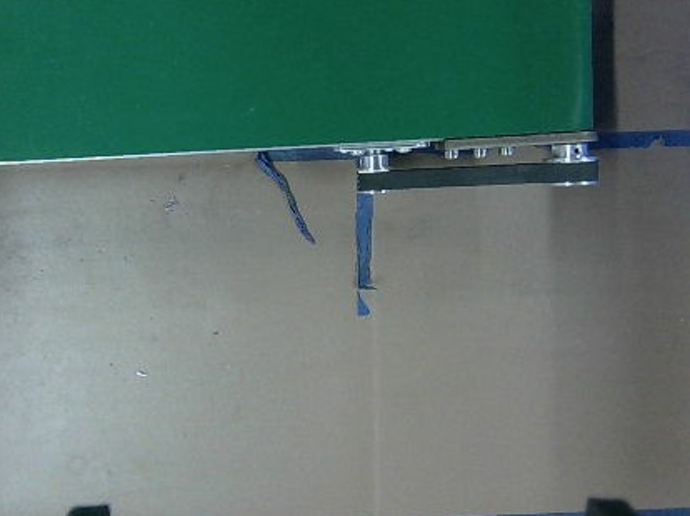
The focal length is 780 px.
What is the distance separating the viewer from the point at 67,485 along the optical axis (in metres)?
0.482

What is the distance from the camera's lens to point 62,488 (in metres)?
0.482

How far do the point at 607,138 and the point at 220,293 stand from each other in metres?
0.252

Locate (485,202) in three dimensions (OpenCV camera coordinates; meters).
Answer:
(0.085, -0.034, 0.478)

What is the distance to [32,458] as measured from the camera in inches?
18.83

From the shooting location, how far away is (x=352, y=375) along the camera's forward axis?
487 millimetres

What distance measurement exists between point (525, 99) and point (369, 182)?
0.301 feet

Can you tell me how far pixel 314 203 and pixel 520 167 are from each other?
0.418 ft

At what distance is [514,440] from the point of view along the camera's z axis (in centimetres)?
50.0

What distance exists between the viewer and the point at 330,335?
48.2 cm

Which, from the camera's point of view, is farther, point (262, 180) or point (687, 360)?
point (687, 360)

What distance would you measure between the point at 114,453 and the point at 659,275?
1.169 feet

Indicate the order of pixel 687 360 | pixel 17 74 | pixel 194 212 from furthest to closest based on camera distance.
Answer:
pixel 687 360
pixel 194 212
pixel 17 74

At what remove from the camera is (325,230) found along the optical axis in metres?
0.473

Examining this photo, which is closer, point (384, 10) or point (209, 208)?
point (384, 10)

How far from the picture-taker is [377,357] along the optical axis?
0.486 metres

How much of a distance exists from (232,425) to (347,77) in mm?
229

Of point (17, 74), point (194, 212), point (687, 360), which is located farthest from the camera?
point (687, 360)

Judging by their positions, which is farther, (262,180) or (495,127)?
(262,180)

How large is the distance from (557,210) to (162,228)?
241mm

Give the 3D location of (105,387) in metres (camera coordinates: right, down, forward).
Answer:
(-0.149, 0.081, 0.476)

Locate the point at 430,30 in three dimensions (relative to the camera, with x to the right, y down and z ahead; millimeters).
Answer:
(43, -115, 392)

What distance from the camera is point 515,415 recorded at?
0.498m
